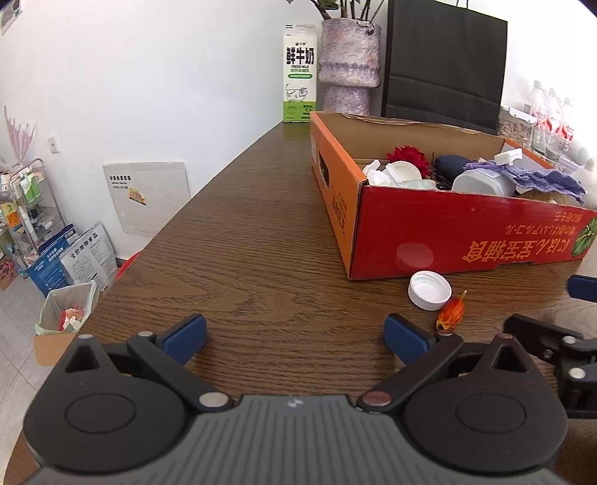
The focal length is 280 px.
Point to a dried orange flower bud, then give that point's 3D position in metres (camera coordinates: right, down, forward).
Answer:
(452, 313), at (0.095, 0.039, 0.149)

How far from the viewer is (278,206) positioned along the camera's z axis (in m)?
0.27

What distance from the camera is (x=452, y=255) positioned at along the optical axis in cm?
17.5

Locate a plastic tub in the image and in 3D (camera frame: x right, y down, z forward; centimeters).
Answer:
(481,181), at (14.2, -5.2, 17.5)

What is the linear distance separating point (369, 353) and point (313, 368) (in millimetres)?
33

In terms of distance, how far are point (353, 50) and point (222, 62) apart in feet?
1.20

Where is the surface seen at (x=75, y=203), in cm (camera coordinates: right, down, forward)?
(-110.8, -23.4, 106.1)

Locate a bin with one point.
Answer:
[69,313]

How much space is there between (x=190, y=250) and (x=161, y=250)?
0.03 metres

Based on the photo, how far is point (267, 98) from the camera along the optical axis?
2.112ft

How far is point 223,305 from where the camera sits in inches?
6.70

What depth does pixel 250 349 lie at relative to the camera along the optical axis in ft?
0.48

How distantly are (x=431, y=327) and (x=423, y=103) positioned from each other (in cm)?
50.3

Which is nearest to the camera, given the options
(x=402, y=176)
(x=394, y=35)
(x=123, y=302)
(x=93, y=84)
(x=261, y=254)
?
(x=123, y=302)

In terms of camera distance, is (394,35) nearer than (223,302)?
No

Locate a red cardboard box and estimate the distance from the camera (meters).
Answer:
(448,231), 0.160 meters

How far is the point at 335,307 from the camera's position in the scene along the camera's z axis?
170mm

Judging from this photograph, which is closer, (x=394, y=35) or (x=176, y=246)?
(x=176, y=246)

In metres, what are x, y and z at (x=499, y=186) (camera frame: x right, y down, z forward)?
(0.157, -0.049, 0.171)

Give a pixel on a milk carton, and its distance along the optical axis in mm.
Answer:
(299, 75), 510 mm

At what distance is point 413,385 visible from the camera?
0.206 ft

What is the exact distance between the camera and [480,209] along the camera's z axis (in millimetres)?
149

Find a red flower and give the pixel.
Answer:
[407,155]
